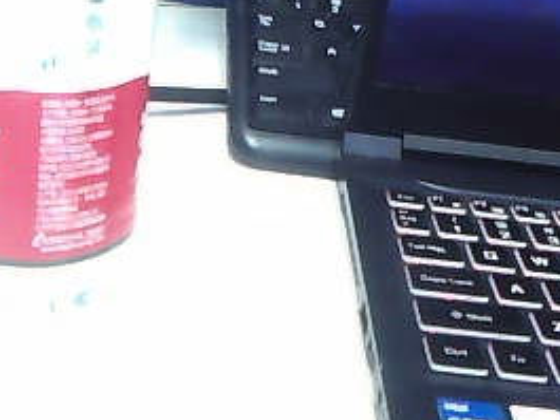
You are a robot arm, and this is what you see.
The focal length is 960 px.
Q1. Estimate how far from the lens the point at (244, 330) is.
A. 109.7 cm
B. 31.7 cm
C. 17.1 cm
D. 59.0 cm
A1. B

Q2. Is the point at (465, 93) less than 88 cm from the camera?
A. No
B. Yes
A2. B

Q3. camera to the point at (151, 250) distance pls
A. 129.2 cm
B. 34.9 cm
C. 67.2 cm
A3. B

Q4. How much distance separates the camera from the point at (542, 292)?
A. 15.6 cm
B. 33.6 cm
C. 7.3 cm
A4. B

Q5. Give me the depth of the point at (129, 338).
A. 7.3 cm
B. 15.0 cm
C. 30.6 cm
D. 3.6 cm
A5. C

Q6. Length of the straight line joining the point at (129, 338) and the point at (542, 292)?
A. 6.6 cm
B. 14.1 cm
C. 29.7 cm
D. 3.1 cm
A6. B

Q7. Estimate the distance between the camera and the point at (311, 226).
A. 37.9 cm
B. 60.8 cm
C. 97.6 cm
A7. A

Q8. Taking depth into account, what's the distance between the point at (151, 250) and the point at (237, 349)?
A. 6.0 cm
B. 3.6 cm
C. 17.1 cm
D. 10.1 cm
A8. A

